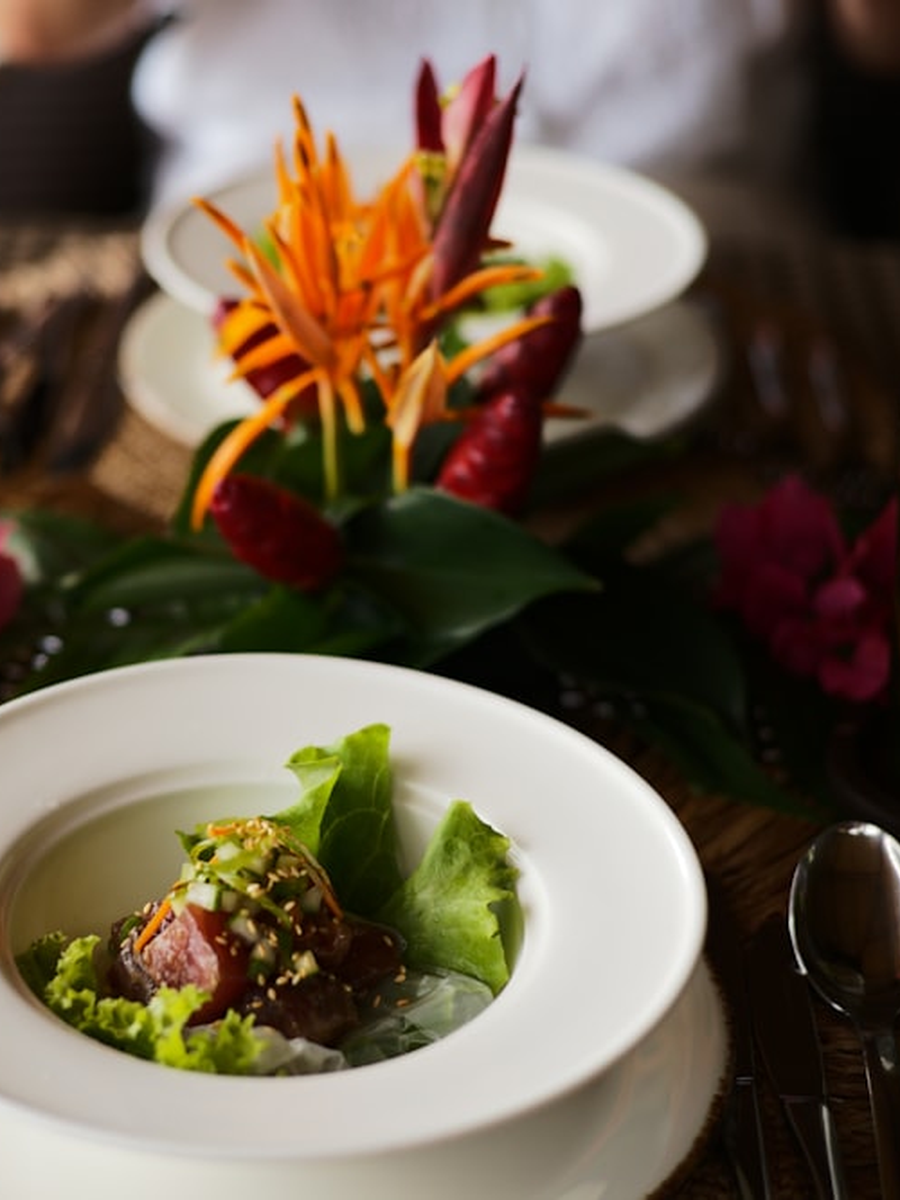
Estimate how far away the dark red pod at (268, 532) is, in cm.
87.1
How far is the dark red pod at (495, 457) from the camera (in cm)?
89.8
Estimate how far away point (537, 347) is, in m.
0.91
